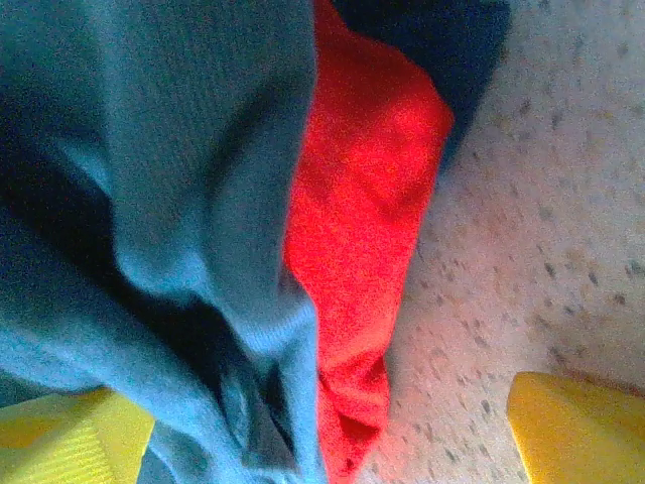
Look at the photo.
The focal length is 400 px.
Prompt: What's the distance between the red hem at pixel [363, 212] and the blue cloth at pixel [151, 202], in metres? Answer in a sentence.
Response: The distance is about 0.041 metres.

Prompt: Compare the blue cloth at pixel [151, 202] with the red hem at pixel [363, 212]: which one is closer to the camera? Tell me briefly.
Response: Should be the blue cloth.

Prompt: Judging from the image, how far is the surface at [21, 48] from the surface at [577, 396], in metres? Tell me briefly.
Response: roughly 0.116 metres

